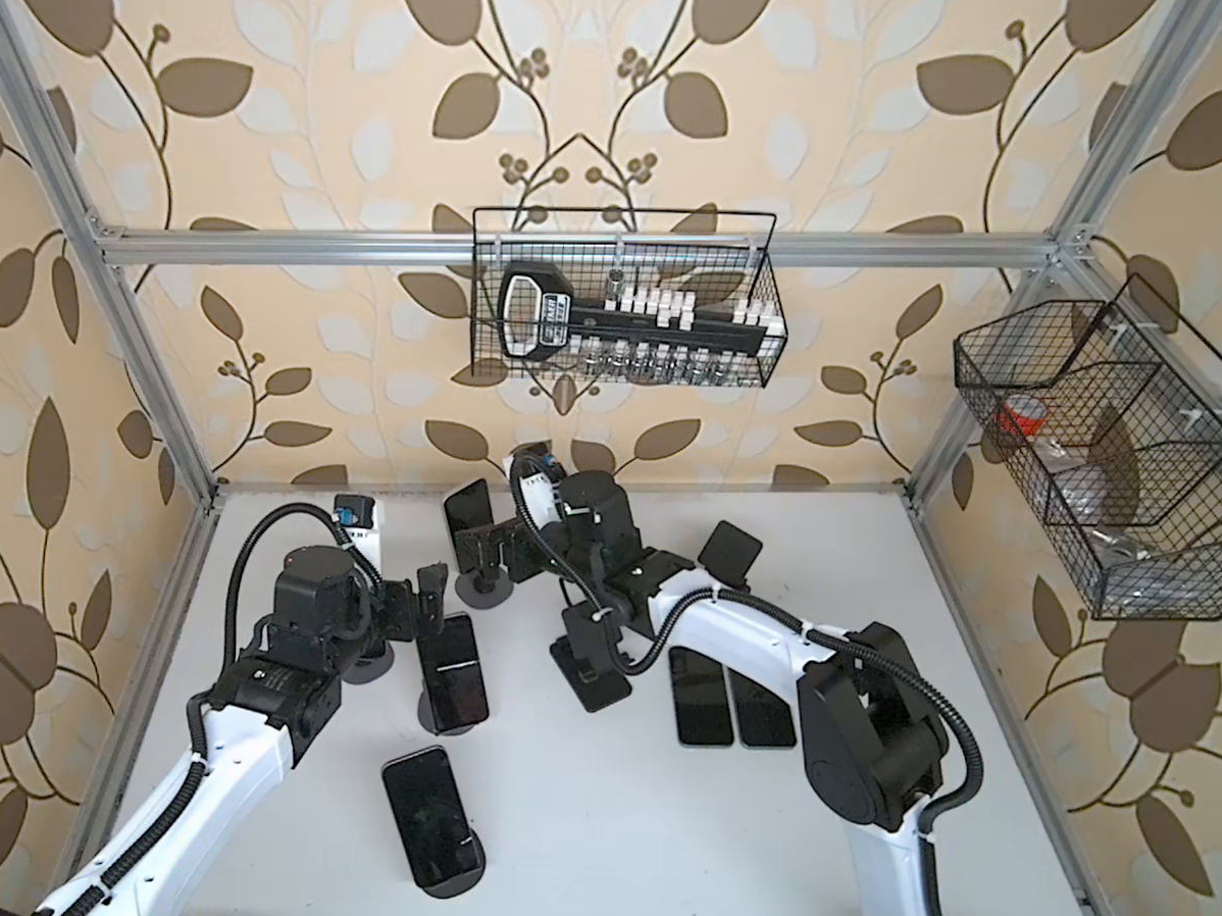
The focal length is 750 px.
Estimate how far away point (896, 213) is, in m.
0.918
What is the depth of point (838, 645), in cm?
57.0
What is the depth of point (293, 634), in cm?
60.4
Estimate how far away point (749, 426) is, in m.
1.172
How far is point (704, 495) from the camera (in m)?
1.229
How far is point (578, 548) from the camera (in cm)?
75.3
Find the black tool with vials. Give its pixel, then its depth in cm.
(640, 329), 85.6 cm
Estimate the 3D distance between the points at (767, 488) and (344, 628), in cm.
86.1
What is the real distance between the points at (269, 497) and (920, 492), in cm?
106.7
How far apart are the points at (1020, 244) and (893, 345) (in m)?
0.182
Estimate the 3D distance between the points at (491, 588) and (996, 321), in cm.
70.3
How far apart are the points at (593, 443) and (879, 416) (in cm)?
44.2
